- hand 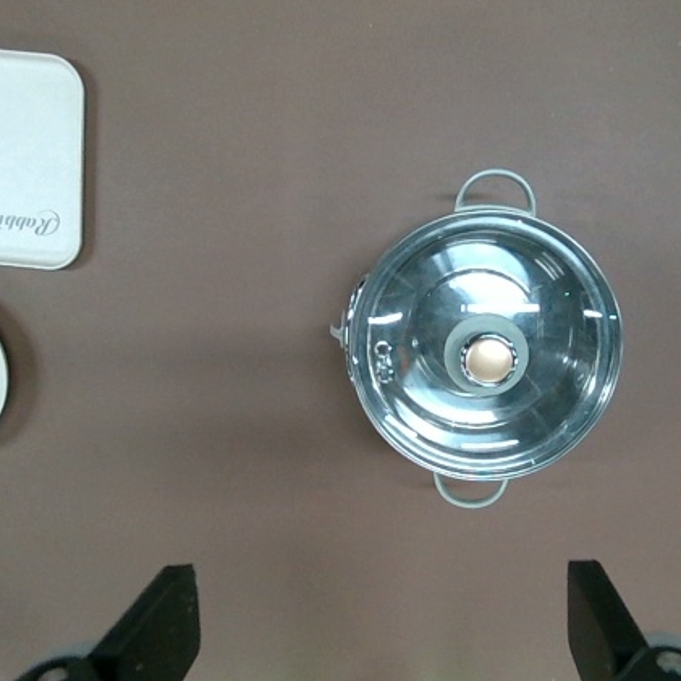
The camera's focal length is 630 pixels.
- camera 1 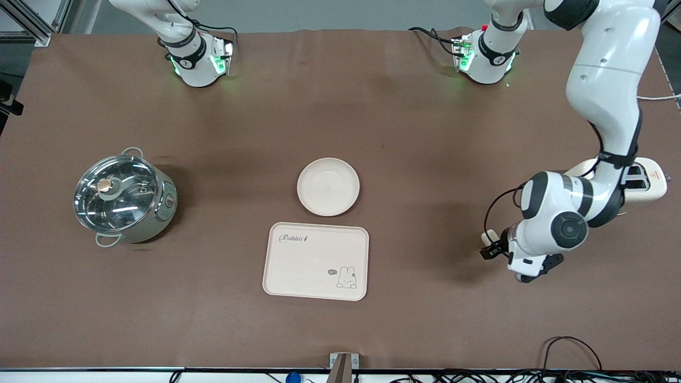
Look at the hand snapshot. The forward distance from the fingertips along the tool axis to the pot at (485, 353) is three hundred forty-six millimetres.
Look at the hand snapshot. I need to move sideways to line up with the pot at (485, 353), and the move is sixty-four millimetres right.
